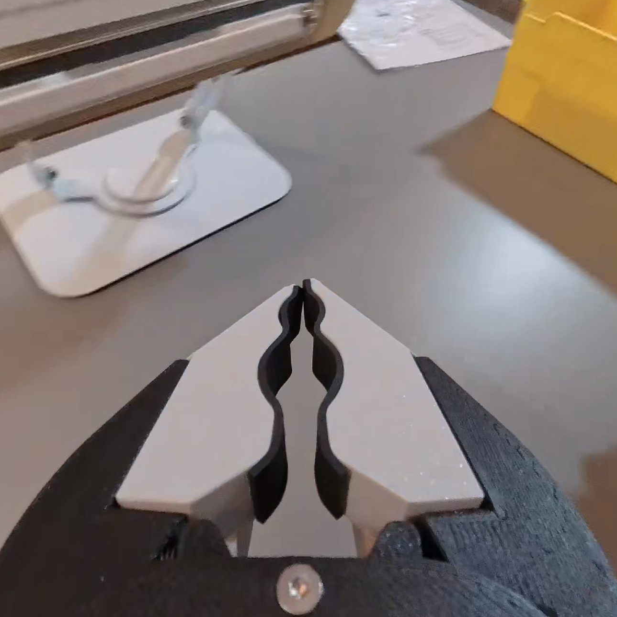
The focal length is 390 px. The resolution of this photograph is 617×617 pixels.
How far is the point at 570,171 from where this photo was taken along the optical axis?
40.6 centimetres

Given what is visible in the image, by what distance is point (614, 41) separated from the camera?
340mm

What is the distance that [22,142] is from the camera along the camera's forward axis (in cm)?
18.4

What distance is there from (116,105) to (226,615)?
0.762ft

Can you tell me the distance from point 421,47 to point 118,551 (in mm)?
634

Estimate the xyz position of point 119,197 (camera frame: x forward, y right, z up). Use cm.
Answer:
(32.7, -15.9, 9.1)

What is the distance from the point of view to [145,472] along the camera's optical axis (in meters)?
0.067

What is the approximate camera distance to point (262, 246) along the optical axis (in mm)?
323

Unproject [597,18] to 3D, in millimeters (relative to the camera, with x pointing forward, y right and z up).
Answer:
(483, 345, 344)

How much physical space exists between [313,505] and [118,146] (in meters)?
0.360

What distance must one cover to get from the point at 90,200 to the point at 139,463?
0.330m

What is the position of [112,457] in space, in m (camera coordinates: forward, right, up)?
(0.070, -0.036, -0.028)

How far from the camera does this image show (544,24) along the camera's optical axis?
372mm

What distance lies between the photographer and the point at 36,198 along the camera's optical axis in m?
0.331

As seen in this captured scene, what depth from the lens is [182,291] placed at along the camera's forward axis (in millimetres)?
293

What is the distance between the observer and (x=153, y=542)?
0.057 m
